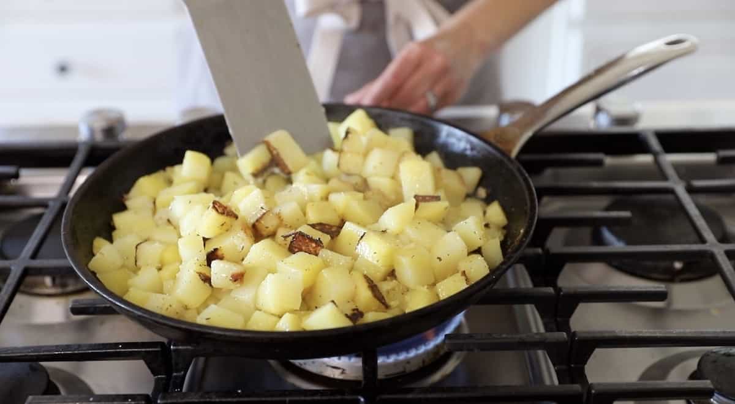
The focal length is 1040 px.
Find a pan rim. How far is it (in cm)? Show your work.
Position in the image: (318, 334)
Edge pixels: (68, 257), (528, 242)
Size in the image = sqrt((528 - 68)^2 + (257 - 242)^2) = 460 px
True size ≈ 26.4 cm
Distance = focal length * true size / size in the image = 1040 * 26.4 / 460 = 59.7 cm
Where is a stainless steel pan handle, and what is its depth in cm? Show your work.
Position in the image: (592, 88)
Edge pixels: (493, 142), (691, 35)
Size in the image = sqrt((691 - 493)^2 + (142 - 35)^2) = 225 px
True size ≈ 17.0 cm
Distance = focal length * true size / size in the image = 1040 * 17.0 / 225 = 78.6 cm
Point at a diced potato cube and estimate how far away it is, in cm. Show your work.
Position in the image: (326, 318)
Edge pixels: (301, 322), (346, 316)
Size in the image = sqrt((346 - 301)^2 + (322 - 316)^2) = 45 px
True size ≈ 2.7 cm
Distance = focal length * true size / size in the image = 1040 * 2.7 / 45 = 62.4 cm
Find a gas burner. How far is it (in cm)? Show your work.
Position in the image: (392, 363)
Edge pixels: (286, 379), (462, 354)
Size in the image = sqrt((462 - 286)^2 + (379 - 354)^2) = 178 px
True size ≈ 11.5 cm
Distance = focal length * true size / size in the image = 1040 * 11.5 / 178 = 67.2 cm
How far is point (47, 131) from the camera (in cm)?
95.6
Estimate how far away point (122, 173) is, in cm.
74.9
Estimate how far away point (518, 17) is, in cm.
103.5
